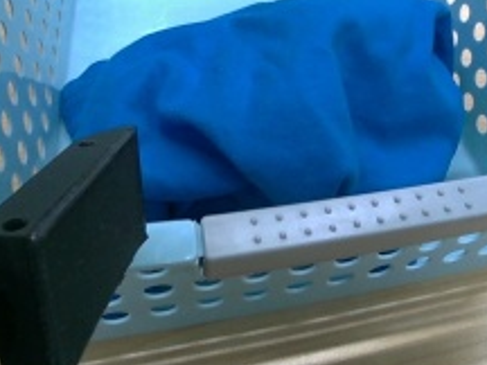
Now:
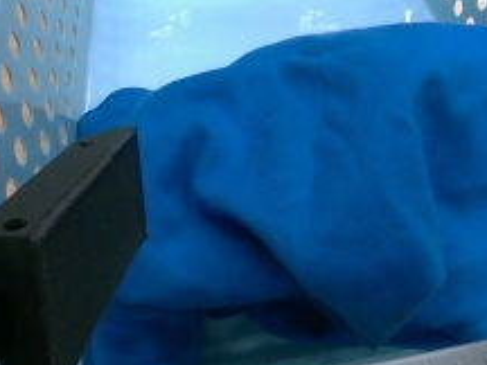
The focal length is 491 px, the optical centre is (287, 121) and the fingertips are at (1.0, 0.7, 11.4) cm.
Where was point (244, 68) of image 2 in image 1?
[202, 25]
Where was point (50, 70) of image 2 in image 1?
[34, 61]
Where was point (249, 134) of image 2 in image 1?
[202, 69]
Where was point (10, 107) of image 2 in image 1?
out of view
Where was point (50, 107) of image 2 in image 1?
[33, 89]
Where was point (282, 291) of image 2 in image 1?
[229, 186]
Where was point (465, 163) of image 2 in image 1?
[384, 98]
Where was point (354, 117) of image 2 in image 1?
[286, 50]
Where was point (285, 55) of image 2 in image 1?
[236, 14]
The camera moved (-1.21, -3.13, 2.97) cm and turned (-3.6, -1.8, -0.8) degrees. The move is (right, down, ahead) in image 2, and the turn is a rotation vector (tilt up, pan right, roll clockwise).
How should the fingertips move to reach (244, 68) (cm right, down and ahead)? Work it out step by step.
Match in image 1: (202, 25)
Lens distortion: small
Corrected for the turn = (202, 25) rotated by (3.6, 1.8, 0.8) degrees = (218, -8)
Parallax in y = -8 - 68 = -76 px
Pixels from centre = -8 - 121 = -129 px
Depth = (focal length * move down - pixels from centre * move ahead) / parallax = (491 * (-3.13) - (-129) * 2.97) / (-76) = (-1536.83 - (-383.13)) / (-76) = -1153.7 / (-76) = 15.2 cm
Right of the camera = (x - centre x) * depth / focal length = (244 - 287) * 15.2 / 491 = -1.3 cm
Down from the camera = (y - centre y) * depth / focal length = (68 - 121) * 15.2 / 491 = -1.6 cm
Offset = (right, down, depth) - fingertips = (-1.3, -1.6, 15.2) - (1.0, 0.7, 11.4) = (-2.3, -2.3, 3.8) cm
Between the fingers? no
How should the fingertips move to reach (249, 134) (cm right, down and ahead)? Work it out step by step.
Match in image 1: (202, 69)
Lens distortion: small
Corrected for the turn = (202, 69) rotated by (3.6, 1.8, 0.8) degrees = (218, 37)
Parallax in y = 37 - 134 = -97 px
Pixels from centre = 37 - 121 = -84 px
Depth = (focal length * move down - pixels from centre * move ahead) / parallax = (491 * (-3.13) - (-84) * 2.97) / (-97) = (-1536.83 - (-249.48)) / (-97) = -1287.35 / (-97) = 13.3 cm
Right of the camera = (x - centre x) * depth / focal length = (249 - 287) * 13.3 / 491 = -1.0 cm
Down from the camera = (y - centre y) * depth / focal length = (134 - 121) * 13.3 / 491 = 0.4 cm
Offset = (right, down, depth) - fingertips = (-1.0, 0.4, 13.3) - (1.0, 0.7, 11.4) = (-2.0, -0.3, 1.9) cm
Between the fingers? no
